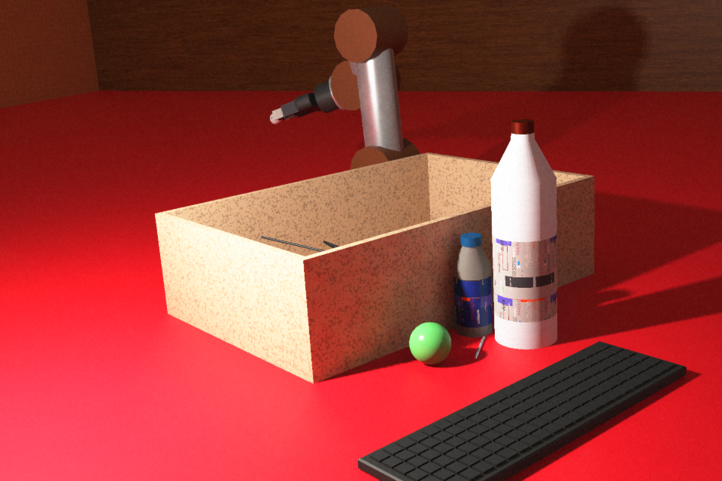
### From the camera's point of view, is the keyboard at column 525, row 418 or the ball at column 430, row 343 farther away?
Probably the ball.

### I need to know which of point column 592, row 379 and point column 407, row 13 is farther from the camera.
Probably point column 407, row 13.

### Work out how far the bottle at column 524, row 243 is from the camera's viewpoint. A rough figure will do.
It's roughly 1.2 m from the lens.

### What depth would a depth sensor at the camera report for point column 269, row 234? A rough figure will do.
Maybe 1.6 m.

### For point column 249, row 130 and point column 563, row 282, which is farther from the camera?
Point column 249, row 130, it's more distant.

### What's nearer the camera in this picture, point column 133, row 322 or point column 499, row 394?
I'd say point column 499, row 394.

